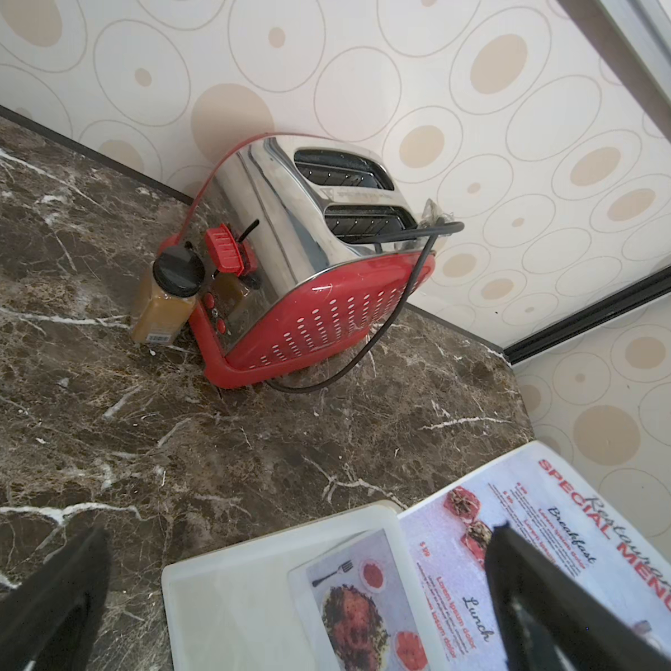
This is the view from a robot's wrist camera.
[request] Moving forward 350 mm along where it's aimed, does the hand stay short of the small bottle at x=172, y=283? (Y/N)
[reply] N
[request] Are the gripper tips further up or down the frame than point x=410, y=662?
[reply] up
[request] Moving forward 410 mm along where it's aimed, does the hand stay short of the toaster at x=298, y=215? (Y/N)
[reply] N
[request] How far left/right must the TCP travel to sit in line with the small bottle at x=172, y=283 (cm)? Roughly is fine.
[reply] 10 cm left
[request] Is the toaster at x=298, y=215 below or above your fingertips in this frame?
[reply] above
